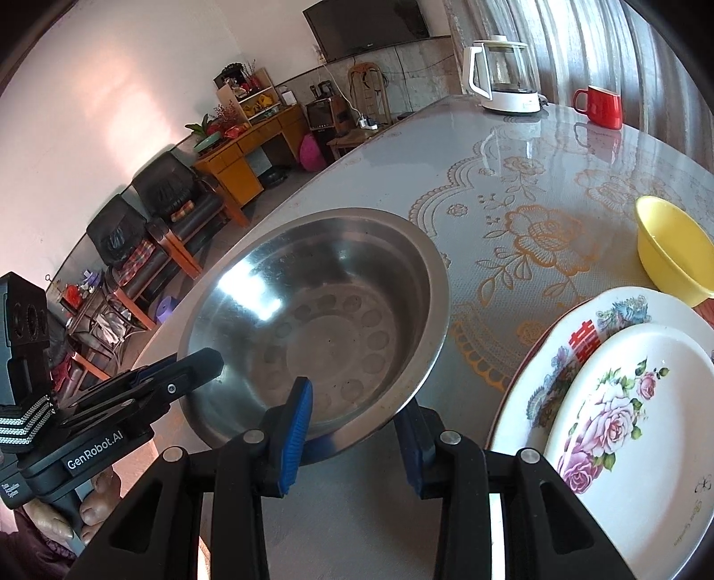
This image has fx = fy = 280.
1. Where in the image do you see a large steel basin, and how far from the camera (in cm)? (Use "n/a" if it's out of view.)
[321, 312], 19.4 centimeters
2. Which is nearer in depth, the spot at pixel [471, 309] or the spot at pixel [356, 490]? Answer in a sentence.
Pretty sure it's the spot at pixel [356, 490].
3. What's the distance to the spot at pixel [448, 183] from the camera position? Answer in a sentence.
It's about 26.6 centimeters away.
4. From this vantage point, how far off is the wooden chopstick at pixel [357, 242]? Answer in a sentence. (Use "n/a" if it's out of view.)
n/a
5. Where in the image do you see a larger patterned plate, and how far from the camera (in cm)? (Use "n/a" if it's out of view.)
[549, 357], 9.4 centimeters
